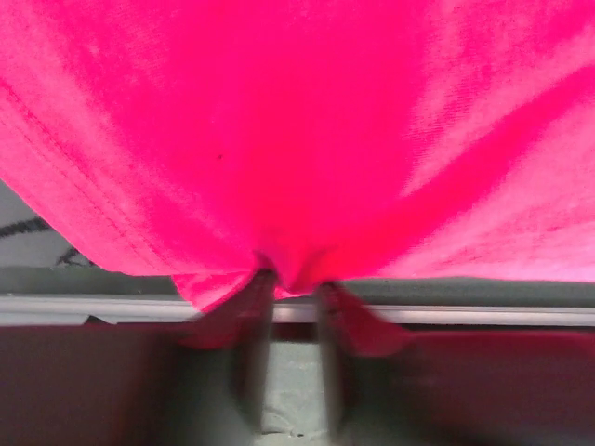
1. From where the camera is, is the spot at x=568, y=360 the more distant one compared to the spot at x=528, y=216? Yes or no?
No
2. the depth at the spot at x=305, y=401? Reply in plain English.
The spot at x=305, y=401 sits about 17.9 centimetres away.
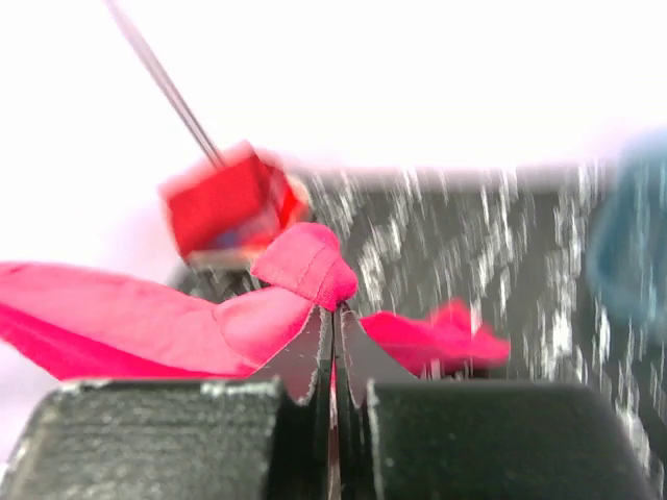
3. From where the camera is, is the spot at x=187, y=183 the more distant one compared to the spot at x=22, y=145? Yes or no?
Yes
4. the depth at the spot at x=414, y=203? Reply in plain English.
The spot at x=414, y=203 sits about 87.3 centimetres away.
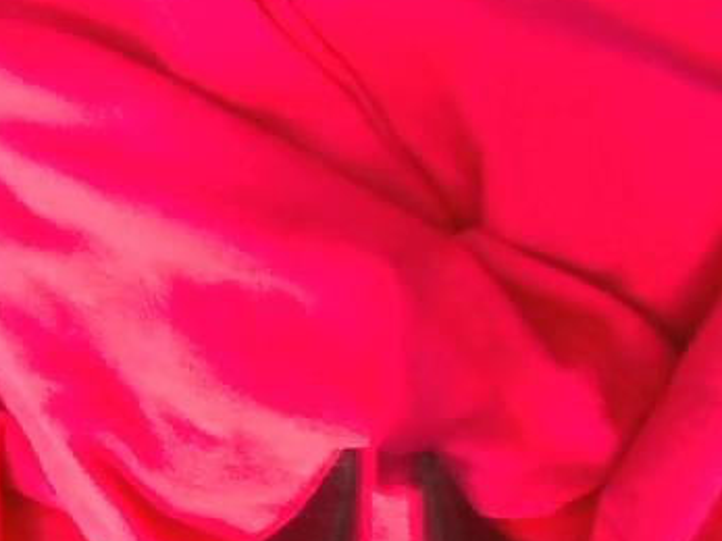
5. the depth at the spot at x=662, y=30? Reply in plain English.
The spot at x=662, y=30 sits about 12.1 centimetres away.
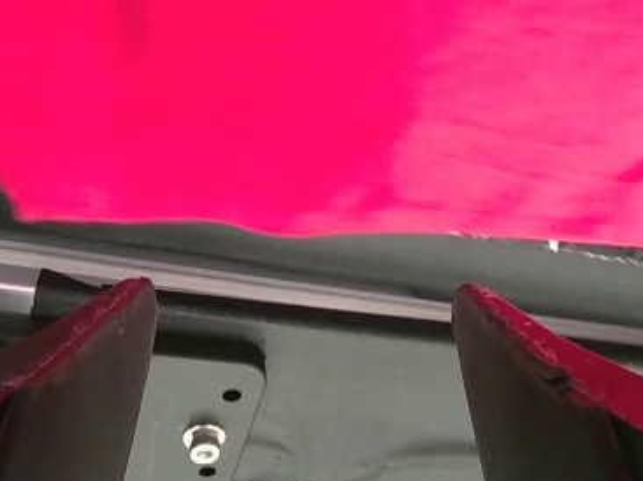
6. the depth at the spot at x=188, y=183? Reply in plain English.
The spot at x=188, y=183 sits about 17.5 centimetres away.
